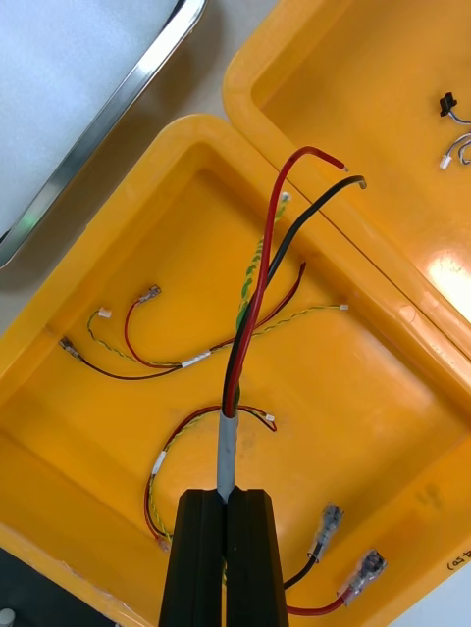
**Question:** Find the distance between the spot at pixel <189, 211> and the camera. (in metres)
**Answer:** 0.273 metres.

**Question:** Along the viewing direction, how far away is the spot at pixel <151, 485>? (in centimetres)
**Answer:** 32.5 centimetres.

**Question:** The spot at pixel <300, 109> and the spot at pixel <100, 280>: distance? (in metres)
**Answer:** 0.183 metres.

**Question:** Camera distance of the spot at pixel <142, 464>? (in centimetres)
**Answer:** 32.0 centimetres.

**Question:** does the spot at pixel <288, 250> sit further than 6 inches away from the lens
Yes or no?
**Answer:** Yes.

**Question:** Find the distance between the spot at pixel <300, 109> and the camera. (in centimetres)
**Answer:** 25.8 centimetres.

